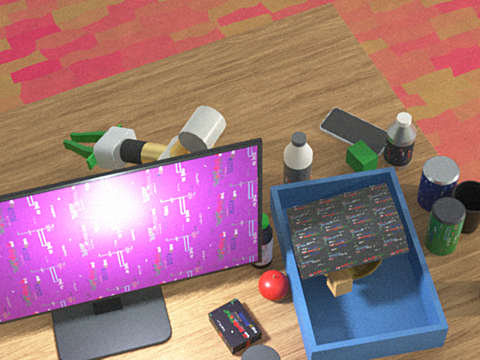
[request] What is the distance between the camera and the can at [445, 226] in cm? Just the number.
[reply] 199
[request] What is the distance between the camera and pixel [421, 251] in cm? Just the number.
[reply] 200
[request] What is the distance between the camera and the bottle at [400, 142] in cm? Just the number.
[reply] 213
[request] What is the distance between the camera and the box at [235, 325] in cm? Just the number.
[reply] 196
[request] What is the distance between the camera and the block at [340, 282] in cm? Just the number.
[reply] 194
